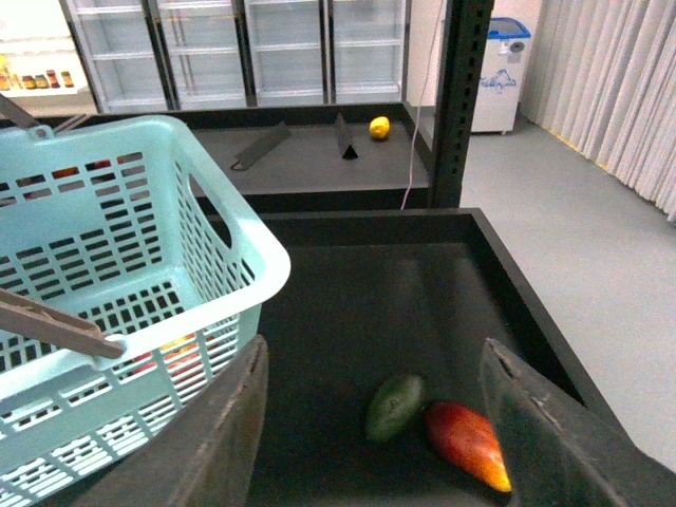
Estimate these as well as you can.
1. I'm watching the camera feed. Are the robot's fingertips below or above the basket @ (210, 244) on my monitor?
The robot's fingertips appear below the basket @ (210, 244) in the frame.
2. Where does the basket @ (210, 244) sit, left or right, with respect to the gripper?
Left, I think.
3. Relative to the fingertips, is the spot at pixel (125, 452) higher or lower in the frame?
In the frame, the spot at pixel (125, 452) appears lower than the fingertips.
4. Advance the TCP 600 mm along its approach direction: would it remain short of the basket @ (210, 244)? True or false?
false
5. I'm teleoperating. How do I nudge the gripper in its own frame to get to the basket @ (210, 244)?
It's 131 mm left, 120 mm down and 279 mm forward in the gripper's frame.
